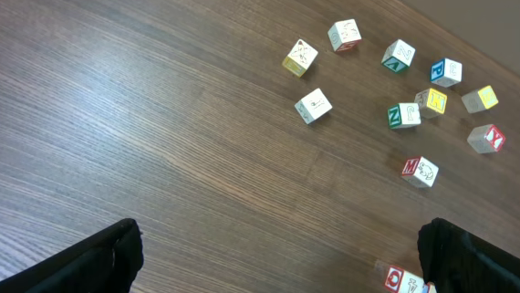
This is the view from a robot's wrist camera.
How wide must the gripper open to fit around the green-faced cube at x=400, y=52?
about 38 millimetres
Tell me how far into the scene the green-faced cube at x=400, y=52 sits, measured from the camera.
about 409 millimetres
